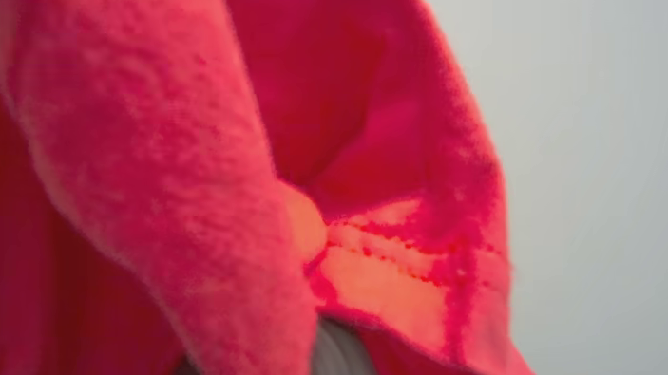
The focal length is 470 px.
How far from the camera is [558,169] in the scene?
553 millimetres

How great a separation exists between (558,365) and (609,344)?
0.203ft

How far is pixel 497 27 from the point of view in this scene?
51.5 centimetres

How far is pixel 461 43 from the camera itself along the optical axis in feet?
1.72

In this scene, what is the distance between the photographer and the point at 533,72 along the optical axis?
1.721 ft

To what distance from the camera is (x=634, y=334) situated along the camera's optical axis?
58.9 cm

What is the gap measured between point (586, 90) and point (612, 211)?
0.452ft

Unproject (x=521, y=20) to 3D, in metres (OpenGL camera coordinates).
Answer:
(0.189, 0.171, -0.509)

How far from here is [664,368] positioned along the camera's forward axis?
0.59 meters

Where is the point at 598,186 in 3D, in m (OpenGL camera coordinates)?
(0.283, 0.001, -0.552)

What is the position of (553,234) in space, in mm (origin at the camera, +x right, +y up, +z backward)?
(247, -53, -573)

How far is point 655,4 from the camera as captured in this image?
488 mm

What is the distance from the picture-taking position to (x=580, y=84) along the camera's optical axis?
52.3 centimetres

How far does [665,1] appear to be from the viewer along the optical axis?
486mm
